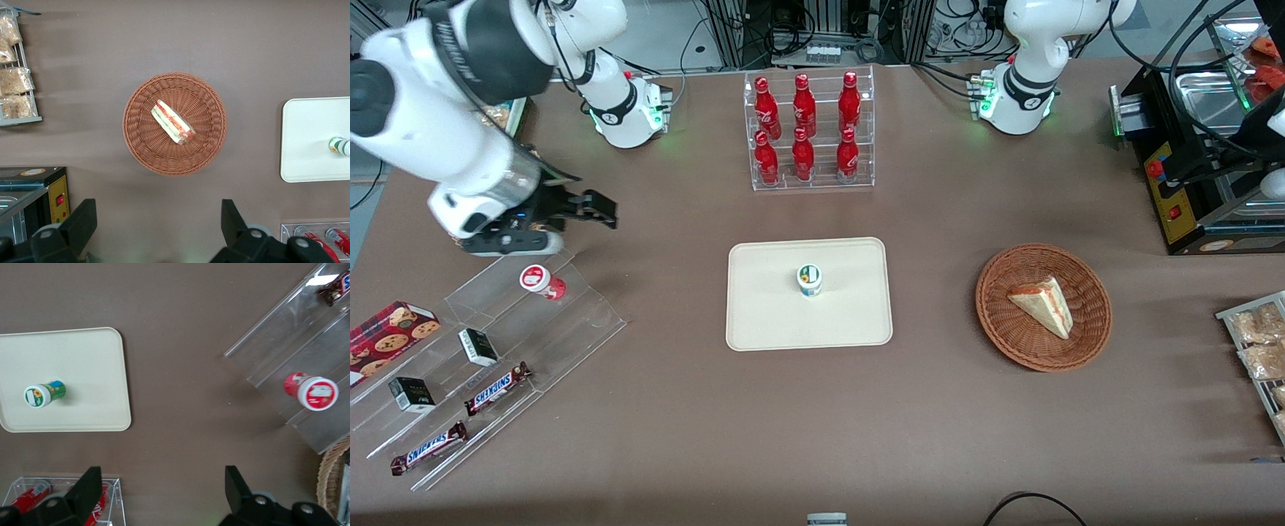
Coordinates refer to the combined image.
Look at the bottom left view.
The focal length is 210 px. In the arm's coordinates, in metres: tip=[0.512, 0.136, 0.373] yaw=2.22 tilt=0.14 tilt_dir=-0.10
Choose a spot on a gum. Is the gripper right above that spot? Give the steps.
Gum: at (43, 393)
Going straight down, the gripper lands at: (189, 380)
Offset right in the image ≈ -0.326 m
Offset up in the image ≈ -0.014 m
Image right, in the arm's axes = (cos(yaw), sin(yaw)) = (cos(2.22), sin(2.22)) = (-0.605, 0.797)
Image up, in the arm's axes = (-sin(yaw), cos(yaw)) = (-0.797, -0.605)
Move = offset right × image right + offset up × image up = -0.326 × (-0.605, 0.797) + (-0.014) × (-0.797, -0.605) = (0.208, -0.251) m
New position = tip + move = (0.512, 0.136) + (0.208, -0.251) = (0.720, -0.115) m
Distance to move = √(0.208² + (-0.251)²) = 0.326 m
Lined up (within 0.02 m)? 0.326 ≥ 0.02, so no
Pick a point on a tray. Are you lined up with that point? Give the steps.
Tray: at (98, 372)
Going straight down, the gripper lands at: (189, 380)
Offset right in the image ≈ -0.231 m
Offset up in the image ≈ 0.022 m
Image right, in the arm's axes = (cos(yaw), sin(yaw)) = (cos(2.22), sin(2.22)) = (-0.605, 0.797)
Image up, in the arm's axes = (-sin(yaw), cos(yaw)) = (-0.797, -0.605)
Move = offset right × image right + offset up × image up = -0.231 × (-0.605, 0.797) + 0.022 × (-0.797, -0.605) = (0.122, -0.197) m
New position = tip + move = (0.512, 0.136) + (0.122, -0.197) = (0.634, -0.061) m
Distance to move = √(0.122² + (-0.197)²) = 0.232 m
Lined up (within 0.02 m)? 0.232 ≥ 0.02, so no
